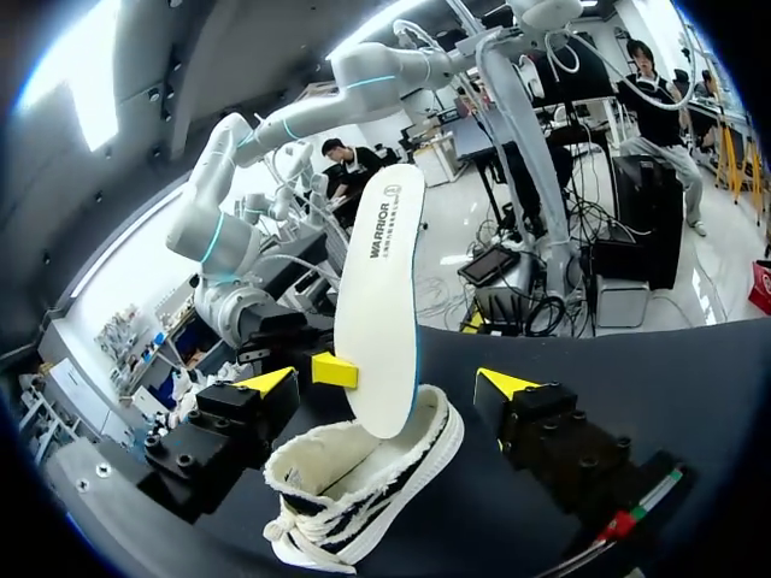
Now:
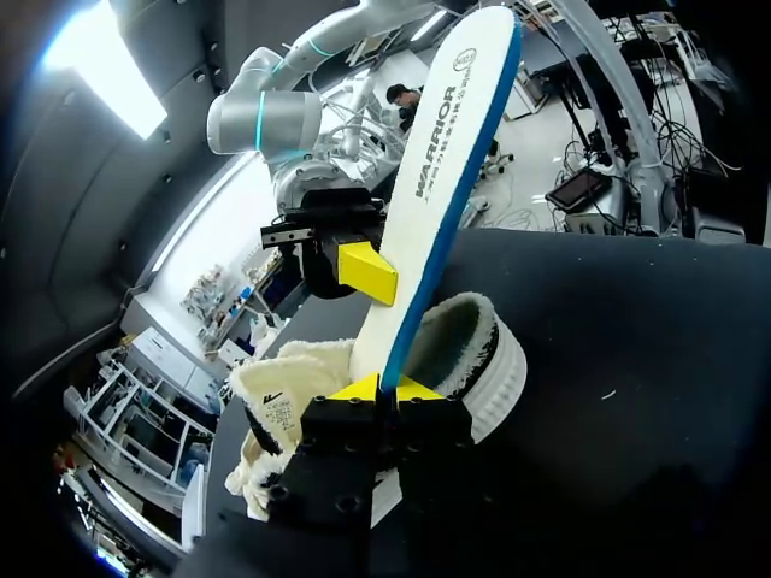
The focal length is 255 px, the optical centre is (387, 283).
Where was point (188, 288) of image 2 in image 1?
[103, 323]
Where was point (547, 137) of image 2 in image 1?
[462, 207]
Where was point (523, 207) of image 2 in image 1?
[434, 275]
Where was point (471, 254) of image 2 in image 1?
hidden
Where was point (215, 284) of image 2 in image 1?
[128, 325]
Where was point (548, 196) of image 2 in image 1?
[460, 271]
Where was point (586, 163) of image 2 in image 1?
[498, 239]
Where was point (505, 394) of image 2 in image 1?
[451, 439]
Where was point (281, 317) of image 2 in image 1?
[203, 373]
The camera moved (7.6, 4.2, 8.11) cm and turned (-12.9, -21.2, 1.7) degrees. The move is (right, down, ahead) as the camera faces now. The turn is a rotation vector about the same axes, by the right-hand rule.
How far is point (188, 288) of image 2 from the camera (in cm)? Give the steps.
Match in image 1: (103, 323)
Lens distortion: too large to triangulate
Estimated depth ≈ 370.3 cm
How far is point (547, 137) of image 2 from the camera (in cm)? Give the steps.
Match in image 1: (462, 207)
Lens distortion: too large to triangulate
Estimated depth ≈ 197.6 cm
